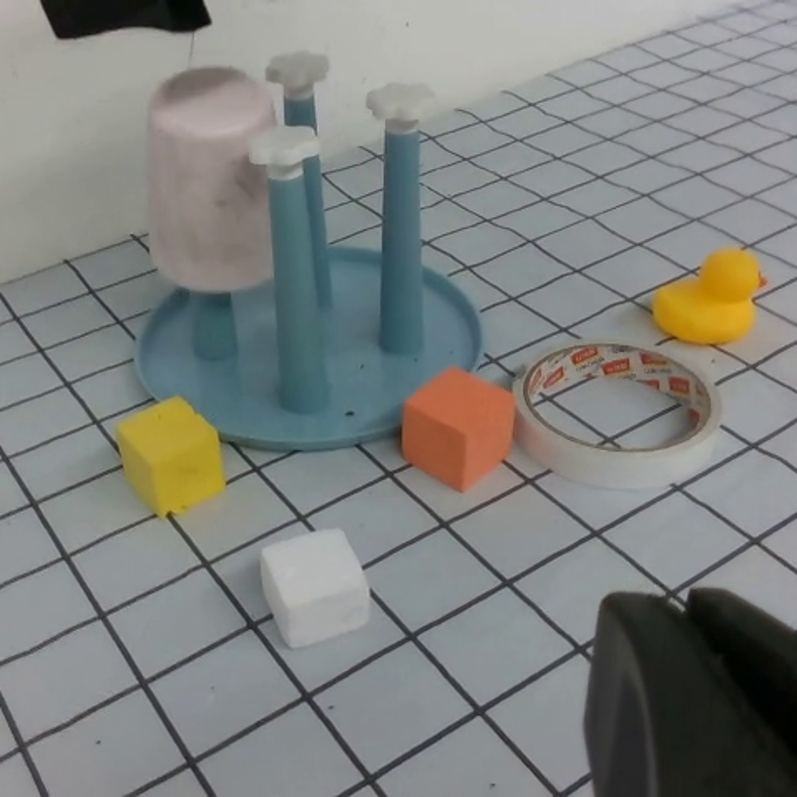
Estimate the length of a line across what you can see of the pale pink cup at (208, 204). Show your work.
Real size ~ 10.4 cm
Edges: (206, 291), (213, 67)
Size in pixels = sqrt((213 - 206)**2 + (291 - 67)**2) = 224 px
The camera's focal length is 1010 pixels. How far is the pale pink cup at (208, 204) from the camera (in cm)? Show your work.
Distance from the camera = focal length * real size / size in pixels = 1010 * 10.4 / 224 = 46.9 cm
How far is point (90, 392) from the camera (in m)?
0.558
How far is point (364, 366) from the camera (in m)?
0.534
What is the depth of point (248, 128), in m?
0.444
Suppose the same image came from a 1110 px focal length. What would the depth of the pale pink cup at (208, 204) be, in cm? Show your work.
Distance from the camera = focal length * real size / size in pixels = 1110 * 10.4 / 224 = 51.5 cm
